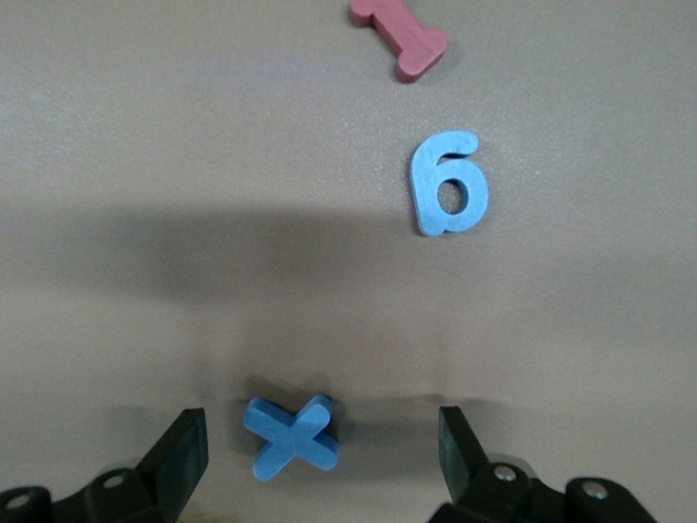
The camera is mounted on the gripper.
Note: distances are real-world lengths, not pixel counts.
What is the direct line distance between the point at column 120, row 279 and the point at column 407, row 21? 13.0 cm
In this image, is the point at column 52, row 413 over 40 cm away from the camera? No
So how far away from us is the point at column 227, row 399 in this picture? 15.5 cm
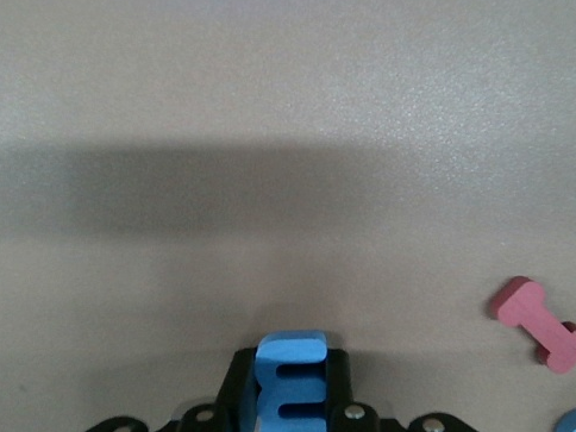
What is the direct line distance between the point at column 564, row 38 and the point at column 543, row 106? 2.2 cm
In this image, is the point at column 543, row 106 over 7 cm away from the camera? Yes
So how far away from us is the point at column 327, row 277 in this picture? 15.2 cm
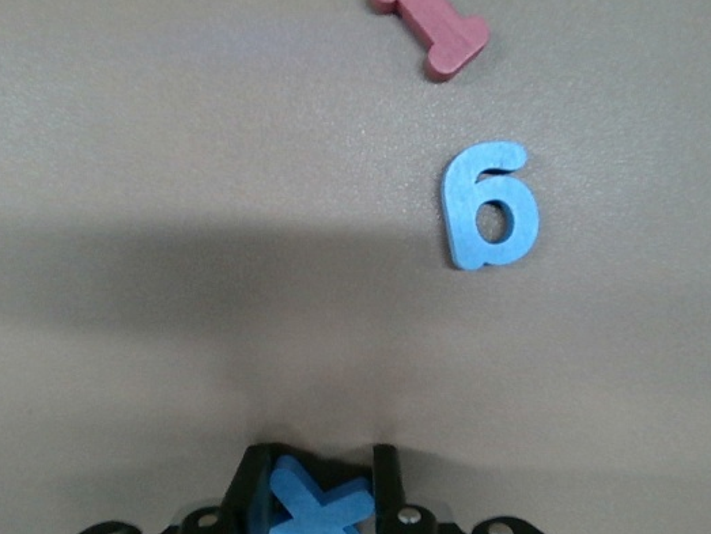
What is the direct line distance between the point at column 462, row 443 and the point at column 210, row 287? 8.6 cm
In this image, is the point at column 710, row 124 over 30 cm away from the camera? No
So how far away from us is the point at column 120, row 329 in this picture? 15.0 cm
